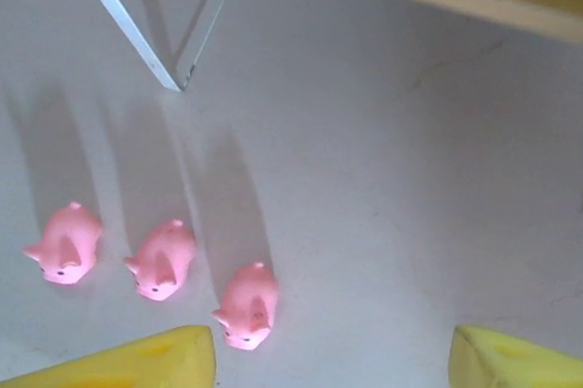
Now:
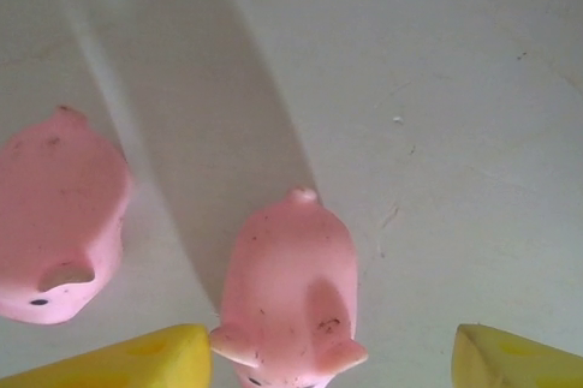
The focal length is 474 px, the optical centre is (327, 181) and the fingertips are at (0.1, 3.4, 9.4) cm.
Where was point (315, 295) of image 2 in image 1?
[254, 303]
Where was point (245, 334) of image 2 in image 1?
[225, 313]
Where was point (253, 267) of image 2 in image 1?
[233, 288]
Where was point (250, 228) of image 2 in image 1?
[235, 274]
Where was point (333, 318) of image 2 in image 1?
[260, 313]
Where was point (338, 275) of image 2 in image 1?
[265, 297]
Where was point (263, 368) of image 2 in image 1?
[230, 327]
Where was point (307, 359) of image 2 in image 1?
[246, 326]
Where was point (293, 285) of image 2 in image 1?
[247, 297]
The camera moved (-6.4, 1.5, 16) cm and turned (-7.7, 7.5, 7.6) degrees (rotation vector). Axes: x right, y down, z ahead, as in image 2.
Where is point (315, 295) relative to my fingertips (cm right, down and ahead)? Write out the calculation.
Match in image 1: (254, 303)
Lens distortion: small
Corrected for the turn = (254, 303) rotated by (7.7, -7.5, -7.6) degrees = (205, 252)
Disparity in x = 205 - 315 = -110 px
Pixels from centre = 205 - 327 = -122 px
Depth = (focal length * move right - pixels from centre * move ahead) / disparity = (474 * (-6.4) - (-122) * 16) / (-110) = (-3033.6 - (-1952)) / (-110) = -1081.6 / (-110) = 9.8 cm
Right of the camera = (x - centre x) * depth / focal length = (315 - 327) * 9.8 / 474 = -0.2 cm
Down from the camera = (y - centre y) * depth / focal length = (295 - 181) * 9.8 / 474 = 2.4 cm
From the fingertips = (right, down, depth) - fingertips = (-0.2, 2.4, 9.8) - (0.1, 3.4, 9.4) = (-0.3, -1.0, 0.4) cm
Between the fingers? maybe
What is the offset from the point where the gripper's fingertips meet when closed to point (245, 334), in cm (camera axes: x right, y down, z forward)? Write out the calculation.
Match in image 1: (225, 313)
Lens distortion: small
Corrected for the turn = (225, 313) rotated by (7.7, -7.5, -7.6) degrees = (177, 266)
Disparity in x = 177 - 245 = -68 px
Pixels from centre = 177 - 327 = -150 px
Depth = (focal length * move right - pixels from centre * move ahead) / disparity = (474 * (-6.4) - (-150) * 16) / (-68) = (-3033.6 - (-2400)) / (-68) = -633.6 / (-68) = 9.3 cm
Right of the camera = (x - centre x) * depth / focal length = (245 - 327) * 9.3 / 474 = -1.6 cm
Down from the camera = (y - centre y) * depth / focal length = (334 - 181) * 9.3 / 474 = 3.0 cm
From the fingertips = (right, down, depth) - fingertips = (-1.6, 3.0, 9.3) - (0.1, 3.4, 9.4) = (-1.7, -0.4, -0.1) cm
Between the fingers? yes
